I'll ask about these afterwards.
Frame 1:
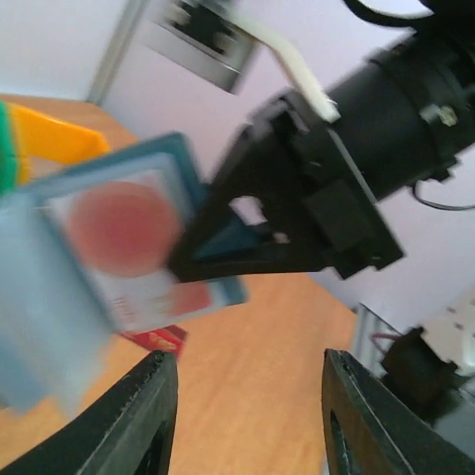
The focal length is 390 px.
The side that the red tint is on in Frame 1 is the left.
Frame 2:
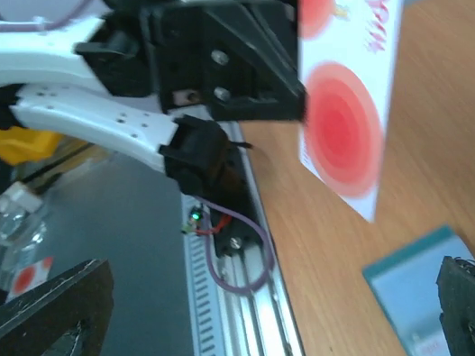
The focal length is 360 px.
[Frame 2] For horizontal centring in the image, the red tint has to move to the left.
